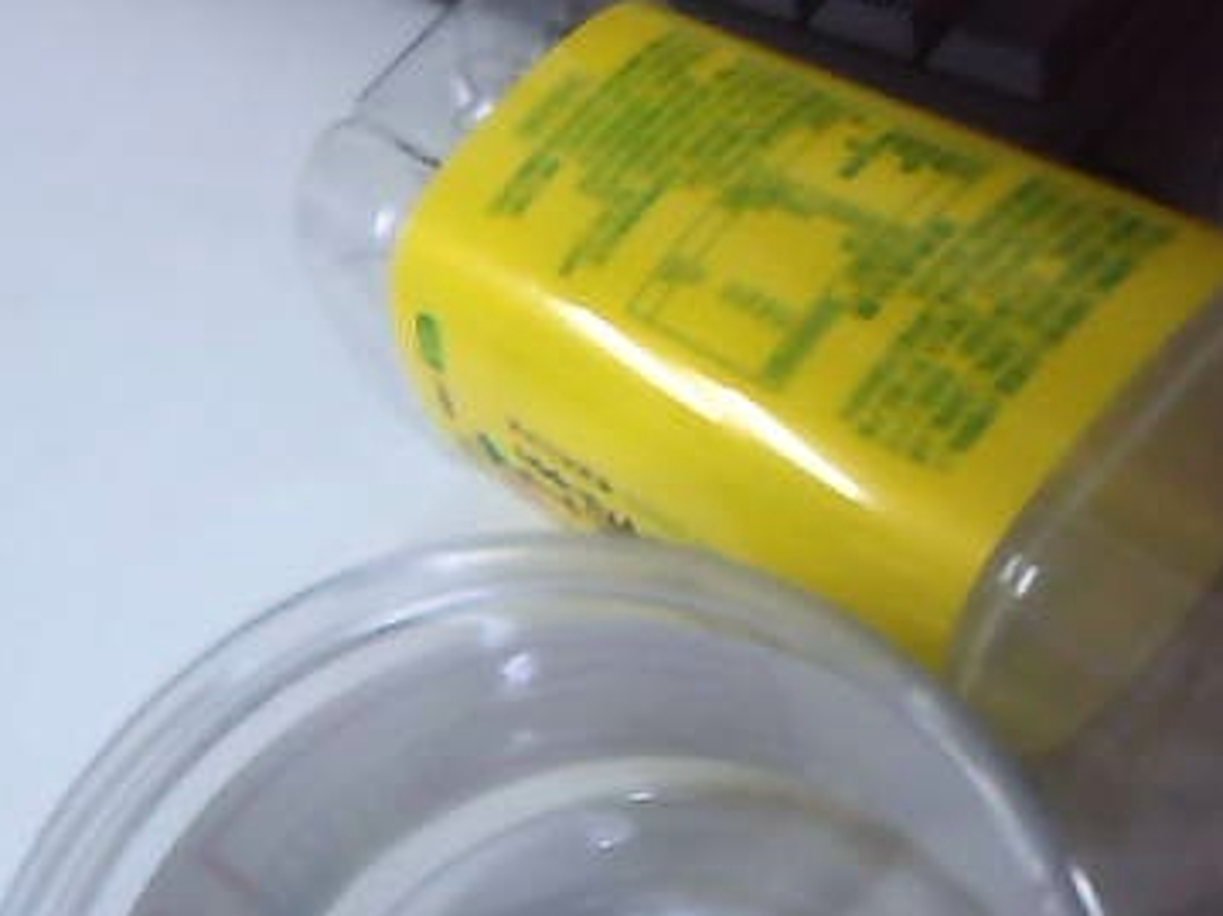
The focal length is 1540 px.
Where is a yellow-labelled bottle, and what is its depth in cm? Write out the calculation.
Position in the image: (751, 308)
Edges: (680, 540), (901, 102)
Size in the image = sqrt((901 - 680)^2 + (540 - 102)^2) = 491 px
Real size: about 5.3 cm
Distance from the camera = focal length * real size / size in the image = 1540 * 5.3 / 491 = 16.6 cm
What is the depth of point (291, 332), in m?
0.266
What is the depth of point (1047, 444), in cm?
14.1
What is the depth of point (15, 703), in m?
0.249
